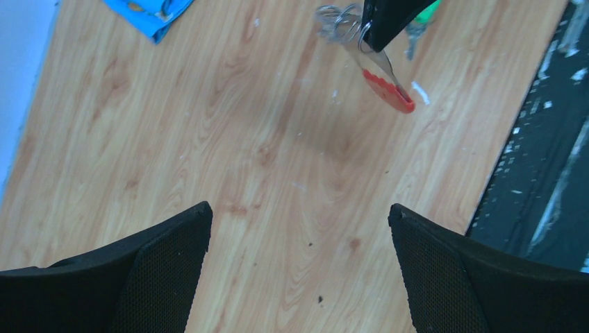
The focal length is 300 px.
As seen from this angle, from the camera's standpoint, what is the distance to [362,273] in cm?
38.6

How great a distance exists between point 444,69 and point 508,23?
8.5 centimetres

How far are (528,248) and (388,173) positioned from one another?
177 millimetres

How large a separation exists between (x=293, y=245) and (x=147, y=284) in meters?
0.33

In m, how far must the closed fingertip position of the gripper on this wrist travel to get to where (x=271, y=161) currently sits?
0.27

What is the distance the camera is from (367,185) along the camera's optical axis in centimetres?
38.5

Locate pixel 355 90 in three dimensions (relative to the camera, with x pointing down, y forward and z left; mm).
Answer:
(-103, 389, -73)

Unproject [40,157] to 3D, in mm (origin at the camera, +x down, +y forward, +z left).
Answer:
(-21, 510, 446)

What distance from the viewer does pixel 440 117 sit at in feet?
1.20

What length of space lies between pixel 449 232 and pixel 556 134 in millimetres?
338

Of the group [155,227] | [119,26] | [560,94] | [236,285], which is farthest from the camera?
[119,26]

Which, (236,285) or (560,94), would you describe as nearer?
(560,94)

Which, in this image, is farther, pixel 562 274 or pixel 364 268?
pixel 364 268

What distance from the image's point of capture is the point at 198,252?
0.13 meters

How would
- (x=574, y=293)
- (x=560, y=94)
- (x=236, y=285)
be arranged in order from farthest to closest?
(x=236, y=285) > (x=560, y=94) > (x=574, y=293)

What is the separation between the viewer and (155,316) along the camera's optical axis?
94 mm

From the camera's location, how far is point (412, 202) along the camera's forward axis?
373 millimetres

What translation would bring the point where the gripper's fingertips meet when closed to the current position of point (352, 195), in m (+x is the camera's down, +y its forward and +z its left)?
(0.016, 0.240, -0.069)

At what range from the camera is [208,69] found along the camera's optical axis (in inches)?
17.20

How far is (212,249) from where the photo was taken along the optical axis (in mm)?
435

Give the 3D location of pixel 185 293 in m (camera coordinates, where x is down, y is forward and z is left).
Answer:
(0.049, 0.117, 0.045)

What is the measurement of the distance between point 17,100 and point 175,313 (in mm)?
622

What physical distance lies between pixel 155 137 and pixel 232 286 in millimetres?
252

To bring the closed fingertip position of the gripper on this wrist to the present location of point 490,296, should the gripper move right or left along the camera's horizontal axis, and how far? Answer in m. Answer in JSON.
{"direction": "right", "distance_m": 0.045}

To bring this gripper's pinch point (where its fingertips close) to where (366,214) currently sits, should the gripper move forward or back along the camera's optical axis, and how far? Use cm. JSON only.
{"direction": "forward", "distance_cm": 23.6}

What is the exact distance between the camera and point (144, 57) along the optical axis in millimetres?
462

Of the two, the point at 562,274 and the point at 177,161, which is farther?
the point at 177,161
